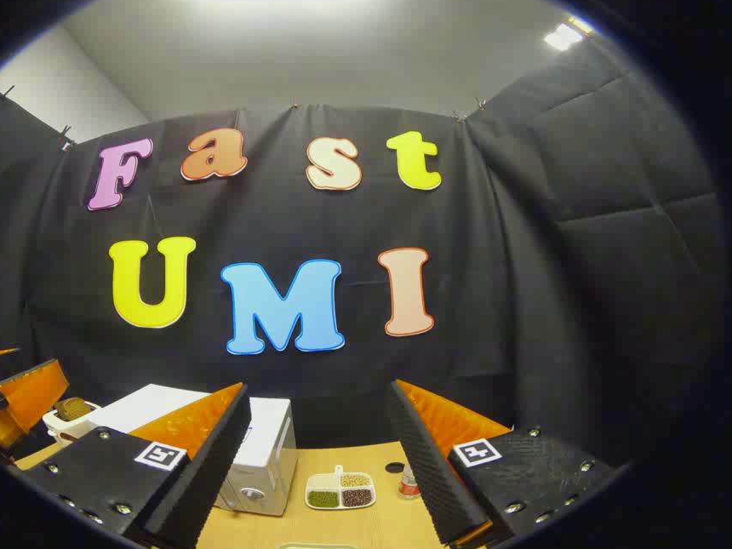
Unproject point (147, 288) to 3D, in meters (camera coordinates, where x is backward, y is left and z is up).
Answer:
(-0.582, 0.612, -0.046)

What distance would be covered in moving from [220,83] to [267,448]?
2435 mm

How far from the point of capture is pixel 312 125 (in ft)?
2.61

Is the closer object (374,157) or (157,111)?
(374,157)

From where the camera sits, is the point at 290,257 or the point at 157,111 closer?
the point at 290,257

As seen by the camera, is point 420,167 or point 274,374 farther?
point 420,167

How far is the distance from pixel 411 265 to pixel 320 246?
0.27m

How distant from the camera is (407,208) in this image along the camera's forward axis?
32.09 inches

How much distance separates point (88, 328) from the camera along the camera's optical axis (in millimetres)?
496

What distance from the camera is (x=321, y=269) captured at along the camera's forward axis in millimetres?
726

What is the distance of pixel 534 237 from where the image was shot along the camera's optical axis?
66.9 cm

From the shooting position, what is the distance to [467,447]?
0.247ft

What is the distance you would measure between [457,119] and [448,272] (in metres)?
0.77

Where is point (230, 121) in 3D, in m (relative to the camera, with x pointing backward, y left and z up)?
(-0.717, 0.447, 0.620)

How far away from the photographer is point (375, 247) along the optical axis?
2.535 ft

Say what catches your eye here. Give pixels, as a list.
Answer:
- table (384, 528)

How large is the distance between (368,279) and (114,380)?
90.1cm

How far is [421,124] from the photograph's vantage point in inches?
35.42
